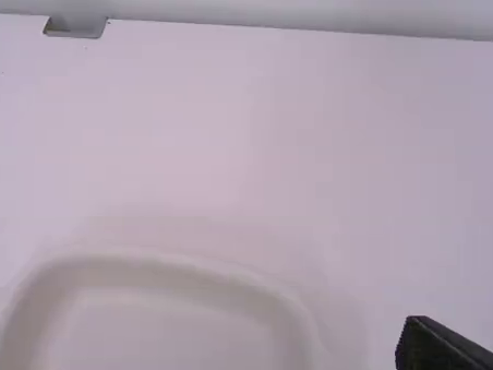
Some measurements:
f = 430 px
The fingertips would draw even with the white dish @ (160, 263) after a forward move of 15 centimetres.
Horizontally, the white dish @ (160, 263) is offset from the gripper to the left.
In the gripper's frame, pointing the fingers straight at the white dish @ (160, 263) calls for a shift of 2 centimetres to the left and 9 centimetres down.
